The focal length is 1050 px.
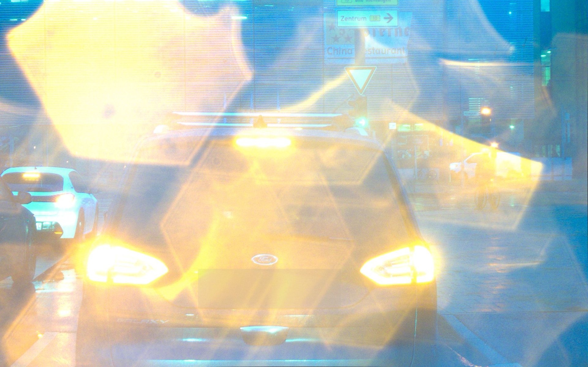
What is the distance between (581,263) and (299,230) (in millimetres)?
10680

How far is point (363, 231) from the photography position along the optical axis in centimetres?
471

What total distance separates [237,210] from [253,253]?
0.20 m

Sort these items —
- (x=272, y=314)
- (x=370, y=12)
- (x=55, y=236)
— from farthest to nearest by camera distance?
(x=370, y=12) > (x=55, y=236) > (x=272, y=314)

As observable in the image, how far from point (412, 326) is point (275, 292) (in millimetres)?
642

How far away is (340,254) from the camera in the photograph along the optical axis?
473 cm

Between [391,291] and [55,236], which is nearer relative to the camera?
[391,291]

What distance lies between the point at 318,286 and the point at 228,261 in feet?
1.39

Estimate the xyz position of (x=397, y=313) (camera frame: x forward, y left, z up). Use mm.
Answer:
(4742, -477, -604)

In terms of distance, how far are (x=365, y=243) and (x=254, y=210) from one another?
526 mm

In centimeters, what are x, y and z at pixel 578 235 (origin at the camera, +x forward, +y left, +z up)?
(1897, -518, -101)

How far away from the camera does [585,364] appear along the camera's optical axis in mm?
8184

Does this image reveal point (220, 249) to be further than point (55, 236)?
No

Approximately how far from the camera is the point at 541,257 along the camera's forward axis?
51.0ft

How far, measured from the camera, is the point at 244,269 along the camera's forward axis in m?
4.72

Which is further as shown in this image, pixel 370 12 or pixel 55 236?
pixel 370 12

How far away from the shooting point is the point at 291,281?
4.71 meters

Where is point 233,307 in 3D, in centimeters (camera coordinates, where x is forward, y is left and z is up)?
(466, 26, -57)

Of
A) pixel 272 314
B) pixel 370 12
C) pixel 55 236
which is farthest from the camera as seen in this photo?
pixel 370 12

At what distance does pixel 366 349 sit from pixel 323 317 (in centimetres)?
23

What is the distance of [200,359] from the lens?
4.64 metres

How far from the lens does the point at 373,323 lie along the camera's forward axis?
4781 millimetres

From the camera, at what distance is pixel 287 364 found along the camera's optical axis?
15.3 feet
